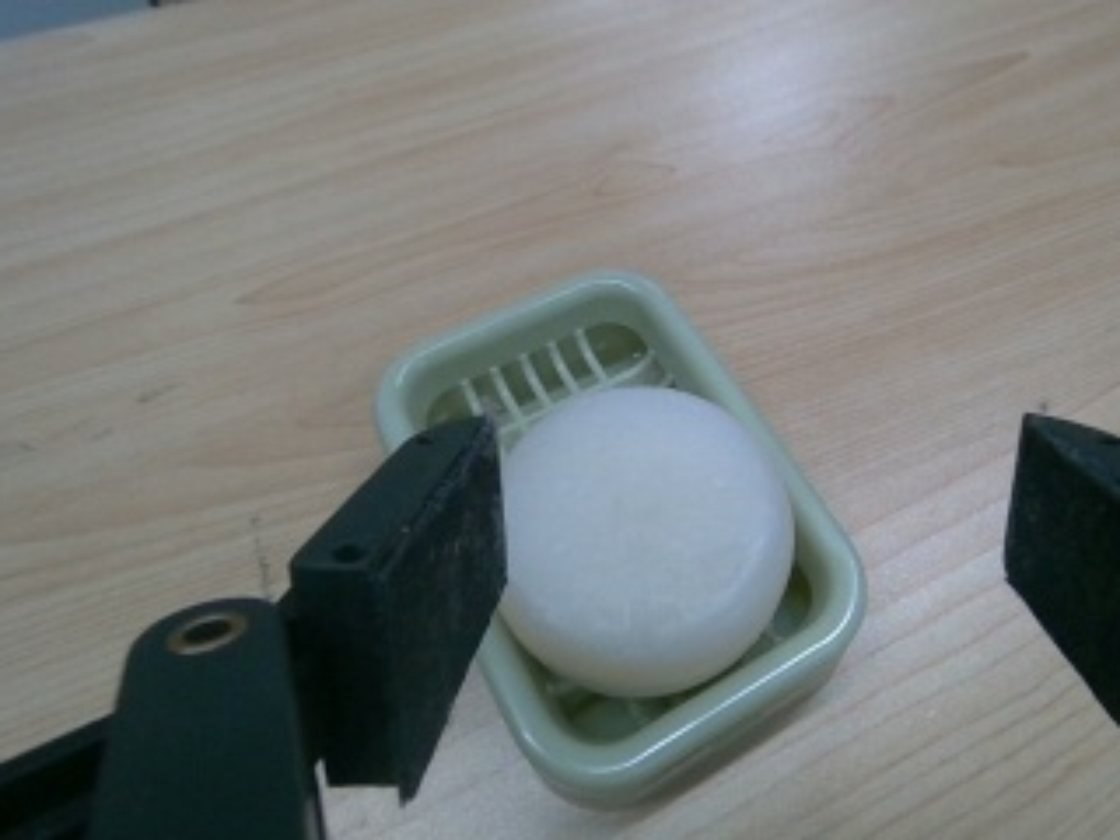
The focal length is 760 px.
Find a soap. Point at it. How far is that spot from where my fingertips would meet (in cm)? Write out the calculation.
Where the fingertips would meet: pixel (740, 470), depth: about 11.4 cm
Soap: pixel (645, 498), depth: about 15.6 cm
Forward = object depth - fingertip depth = 15.6 - 11.4 = 4.2 cm
Right of the fingertips: about -1.6 cm
Down from the fingertips: about 0.9 cm
Total distance = sqrt(forward^2 + right^2 + down^2) = sqrt(4.2^2 + (-1.6)^2 + 0.9^2) = 4.6 cm
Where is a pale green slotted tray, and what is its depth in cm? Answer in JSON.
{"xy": [600, 334], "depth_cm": 22.0}
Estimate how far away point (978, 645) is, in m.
0.195
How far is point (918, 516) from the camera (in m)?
0.214
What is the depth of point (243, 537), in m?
0.206
